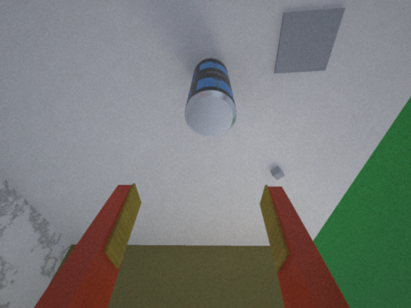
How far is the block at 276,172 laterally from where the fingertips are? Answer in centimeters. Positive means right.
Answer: 15.0
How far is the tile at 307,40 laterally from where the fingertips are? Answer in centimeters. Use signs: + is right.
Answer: 13.7
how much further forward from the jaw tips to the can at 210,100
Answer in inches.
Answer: 4.1
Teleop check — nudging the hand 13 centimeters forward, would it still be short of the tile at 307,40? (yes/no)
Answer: Yes.
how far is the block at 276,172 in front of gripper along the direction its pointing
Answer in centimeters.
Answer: 22.4
